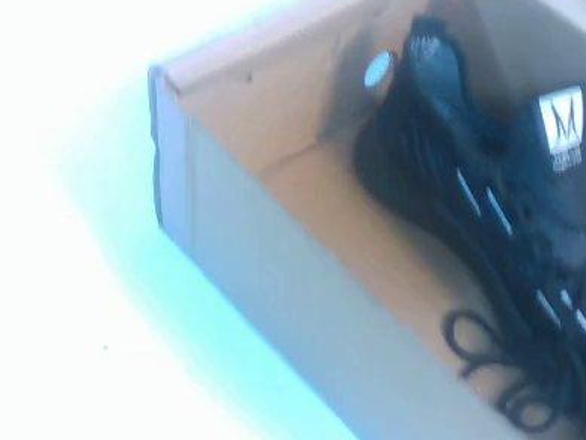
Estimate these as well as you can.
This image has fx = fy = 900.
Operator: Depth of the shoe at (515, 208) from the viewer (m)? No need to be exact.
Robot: I'd say 0.48 m.
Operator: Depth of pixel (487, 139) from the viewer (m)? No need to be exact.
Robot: I'd say 0.50 m.
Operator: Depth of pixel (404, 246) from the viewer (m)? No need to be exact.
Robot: I'd say 0.54 m.
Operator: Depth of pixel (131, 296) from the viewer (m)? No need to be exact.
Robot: I'd say 0.51 m.
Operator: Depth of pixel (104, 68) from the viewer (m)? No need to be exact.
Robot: I'd say 0.62 m.
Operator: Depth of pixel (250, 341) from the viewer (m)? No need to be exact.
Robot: I'd say 0.49 m.
